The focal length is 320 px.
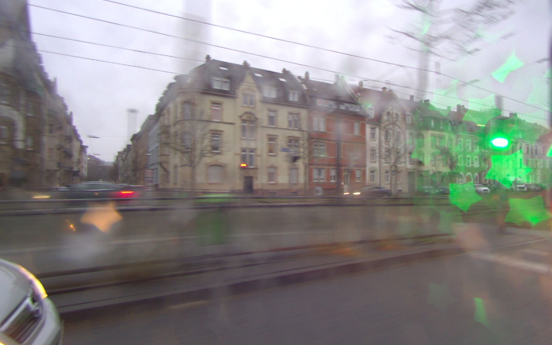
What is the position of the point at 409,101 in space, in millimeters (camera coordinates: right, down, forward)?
(3366, -1735, 7869)

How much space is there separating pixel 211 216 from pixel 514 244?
21.0ft

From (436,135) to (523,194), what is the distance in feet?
104

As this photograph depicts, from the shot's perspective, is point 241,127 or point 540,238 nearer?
point 540,238

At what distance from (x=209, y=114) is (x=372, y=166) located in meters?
27.2

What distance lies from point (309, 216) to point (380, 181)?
48087mm

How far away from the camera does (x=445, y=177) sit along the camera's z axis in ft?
194

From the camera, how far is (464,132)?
6296 centimetres

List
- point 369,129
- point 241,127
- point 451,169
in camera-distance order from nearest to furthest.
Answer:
1. point 241,127
2. point 369,129
3. point 451,169

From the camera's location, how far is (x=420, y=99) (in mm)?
7782

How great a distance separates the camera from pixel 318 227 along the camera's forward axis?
5.55 m

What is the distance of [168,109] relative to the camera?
42600 millimetres

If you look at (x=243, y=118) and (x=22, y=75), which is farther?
(x=243, y=118)

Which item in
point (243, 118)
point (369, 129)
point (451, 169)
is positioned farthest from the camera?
point (451, 169)

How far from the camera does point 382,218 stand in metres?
6.29

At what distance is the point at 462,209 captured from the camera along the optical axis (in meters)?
15.4

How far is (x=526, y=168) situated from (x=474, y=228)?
8477 centimetres

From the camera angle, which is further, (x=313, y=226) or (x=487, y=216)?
(x=487, y=216)

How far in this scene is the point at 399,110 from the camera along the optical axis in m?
53.4

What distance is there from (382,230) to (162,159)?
127 feet

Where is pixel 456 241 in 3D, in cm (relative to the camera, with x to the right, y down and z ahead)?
(395, 146, 676)

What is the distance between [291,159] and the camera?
1933 cm

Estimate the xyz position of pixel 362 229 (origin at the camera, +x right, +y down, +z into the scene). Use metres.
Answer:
(1.68, 1.07, 6.06)
